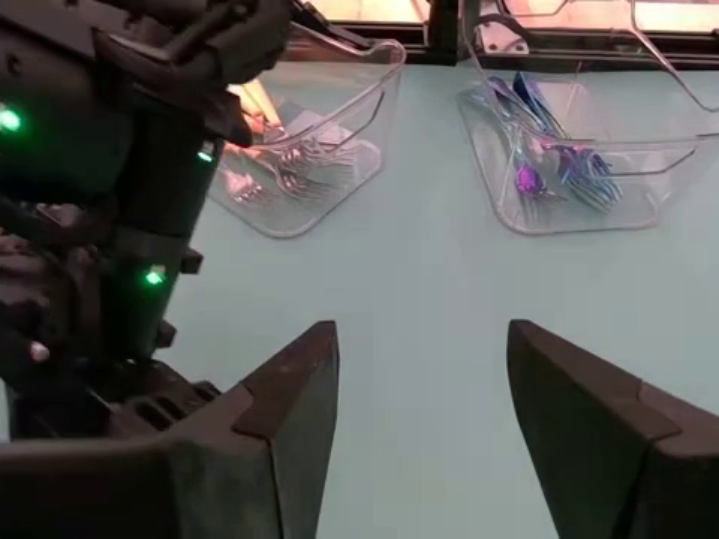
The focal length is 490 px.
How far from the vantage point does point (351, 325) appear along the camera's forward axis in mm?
357

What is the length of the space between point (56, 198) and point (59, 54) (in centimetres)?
4.9

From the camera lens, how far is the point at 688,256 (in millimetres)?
393

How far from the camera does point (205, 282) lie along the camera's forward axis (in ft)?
1.250

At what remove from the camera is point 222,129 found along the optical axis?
0.216 meters

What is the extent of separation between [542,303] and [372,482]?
18.3cm

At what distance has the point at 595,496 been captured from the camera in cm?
7.0

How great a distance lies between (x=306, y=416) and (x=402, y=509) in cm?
23.4

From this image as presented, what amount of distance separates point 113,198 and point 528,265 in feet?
0.996

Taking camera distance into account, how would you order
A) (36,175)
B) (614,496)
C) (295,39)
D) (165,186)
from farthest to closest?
1. (295,39)
2. (165,186)
3. (36,175)
4. (614,496)

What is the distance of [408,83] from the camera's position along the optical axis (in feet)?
1.791

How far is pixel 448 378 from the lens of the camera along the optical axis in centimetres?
33.2

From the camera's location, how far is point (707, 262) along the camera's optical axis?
1.278 feet

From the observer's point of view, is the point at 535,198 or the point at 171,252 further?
the point at 535,198

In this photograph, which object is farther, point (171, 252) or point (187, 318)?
point (187, 318)

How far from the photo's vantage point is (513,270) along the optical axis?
387mm

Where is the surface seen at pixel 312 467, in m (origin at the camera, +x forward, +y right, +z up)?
(0.088, -0.008, -0.036)

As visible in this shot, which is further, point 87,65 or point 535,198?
point 535,198

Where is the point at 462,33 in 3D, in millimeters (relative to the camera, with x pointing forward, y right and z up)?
(533, 113, 260)

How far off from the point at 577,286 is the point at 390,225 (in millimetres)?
158

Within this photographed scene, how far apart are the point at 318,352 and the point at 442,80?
523 millimetres

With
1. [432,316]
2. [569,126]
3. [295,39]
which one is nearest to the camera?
[432,316]

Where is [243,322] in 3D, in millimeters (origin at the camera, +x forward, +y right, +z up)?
(359, -85, -39)
